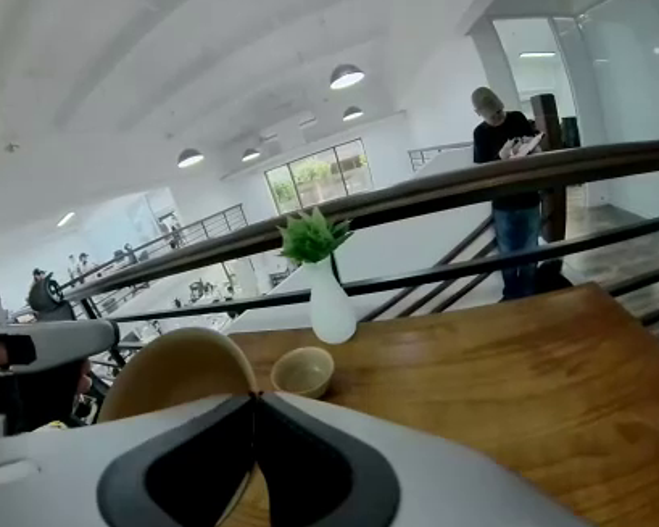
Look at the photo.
(1) What depth would a depth sensor at the camera report for the point at 87,303?
A) 101.5 cm
B) 146.9 cm
C) 212.4 cm
Solution: A
(2) Could you work out the distance between the point at 306,74 and the point at 92,66?
A) 796.6 cm
B) 444.0 cm
Solution: B
(3) What distance is the point at 306,74 from the camera at?
A) 336.2 cm
B) 498.7 cm
Solution: B
(4) Please report the distance between the lens and the point at 440,371.
A) 22.2 cm
B) 44.8 cm
Solution: B
(5) Estimate the distance that separates the point at 87,303 and the point at 103,158.
A) 621.2 cm
B) 432.7 cm
Solution: B
